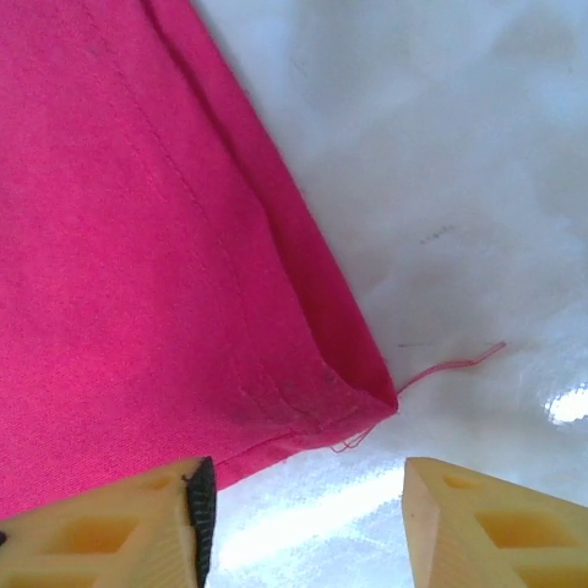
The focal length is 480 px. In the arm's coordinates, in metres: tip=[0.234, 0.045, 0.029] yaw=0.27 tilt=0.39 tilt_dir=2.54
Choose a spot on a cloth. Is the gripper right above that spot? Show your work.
Cloth: at (135, 305)
Going straight down, the gripper lands at: (330, 436)
Gap right in the image ≈ -0.049 m
Gap up in the image ≈ 0.029 m
Image right, in the arm's axes = (cos(yaw), sin(yaw)) = (cos(0.27), sin(0.27)) = (0.964, 0.267)
Image up, in the arm's axes = (-sin(yaw), cos(yaw)) = (-0.267, 0.964)
Move = gap right × image right + gap up × image up = -0.049 × (0.964, 0.267) + 0.029 × (-0.267, 0.964) = (-0.055, 0.015) m
Goal = tip + move = (0.234, 0.045) + (-0.055, 0.015) = (0.179, 0.060) m
Length of the move = √((-0.055)² + 0.015²) = 0.057 m
Lined up (within 0.02 m)? 0.057 ≥ 0.02, so no
